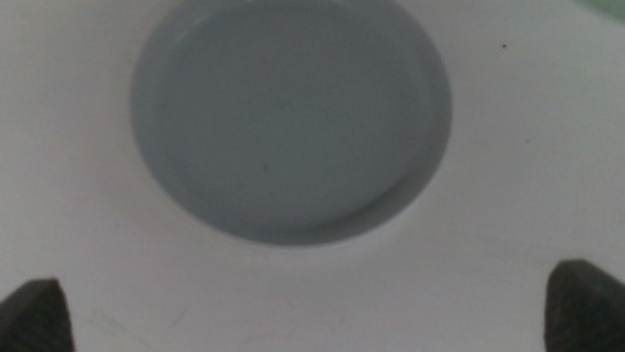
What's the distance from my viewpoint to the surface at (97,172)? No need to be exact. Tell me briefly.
45 cm from the camera.
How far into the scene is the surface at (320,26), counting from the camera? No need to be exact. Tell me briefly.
Around 51 cm.
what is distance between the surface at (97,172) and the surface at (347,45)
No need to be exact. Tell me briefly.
My estimate is 18 cm.
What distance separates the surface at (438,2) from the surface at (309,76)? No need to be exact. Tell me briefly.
Somewhere around 12 cm.
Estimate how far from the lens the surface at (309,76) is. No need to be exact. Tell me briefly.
Roughly 49 cm.
